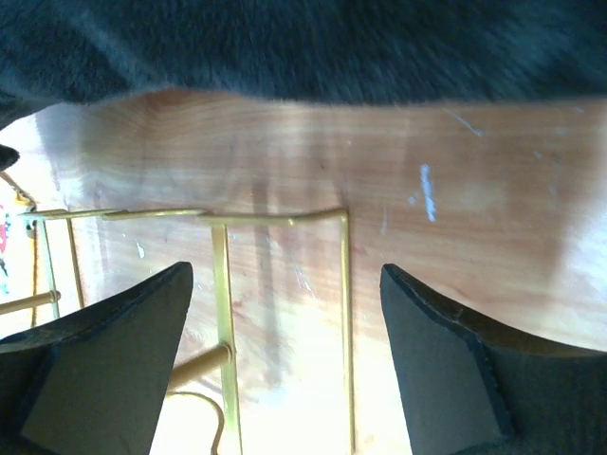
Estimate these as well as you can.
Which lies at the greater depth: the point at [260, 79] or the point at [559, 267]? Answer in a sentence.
From the camera's viewpoint, the farther of the point at [260, 79] and the point at [559, 267] is the point at [559, 267].
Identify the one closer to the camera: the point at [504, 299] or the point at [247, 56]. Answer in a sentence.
Comparing the point at [504, 299] and the point at [247, 56], the smaller distance from the camera belongs to the point at [247, 56].
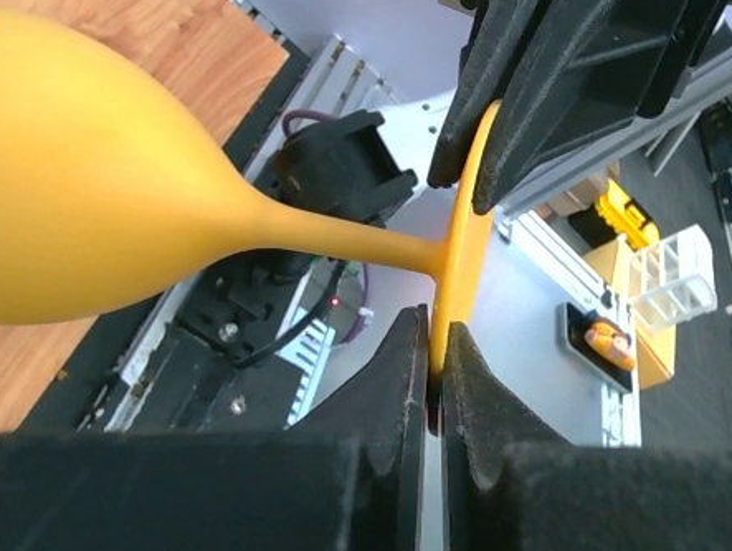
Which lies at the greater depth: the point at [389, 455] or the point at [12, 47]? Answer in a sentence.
From the camera's viewpoint, the farther of the point at [389, 455] and the point at [12, 47] is the point at [12, 47].
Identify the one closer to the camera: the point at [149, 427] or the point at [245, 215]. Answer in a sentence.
Comparing the point at [149, 427] and the point at [245, 215], the smaller distance from the camera belongs to the point at [245, 215].
